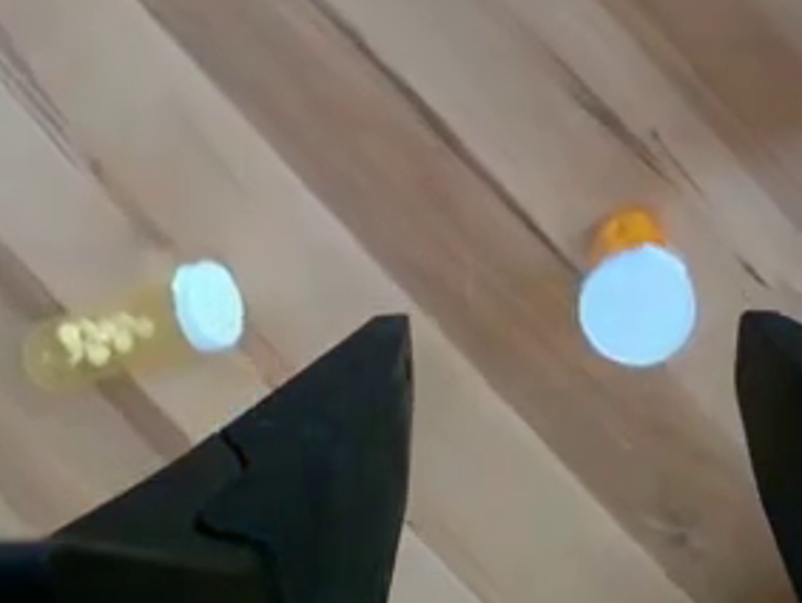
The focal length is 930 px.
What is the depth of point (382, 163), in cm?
27.5
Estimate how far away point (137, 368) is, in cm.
29.6
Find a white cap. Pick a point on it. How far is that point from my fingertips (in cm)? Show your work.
Where the fingertips would meet: at (590, 349), depth: about 10.9 cm
White cap: at (641, 302), depth: about 20.9 cm
Forward = object depth - fingertip depth = 20.9 - 10.9 = 10.0 cm
Right of the fingertips: about 2.1 cm
Down from the fingertips: about 0.7 cm
Straight-line distance = sqrt(forward^2 + right^2 + down^2) = sqrt(10.0^2 + 2.1^2 + 0.7^2) = 10.2 cm
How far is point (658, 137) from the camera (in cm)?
26.5
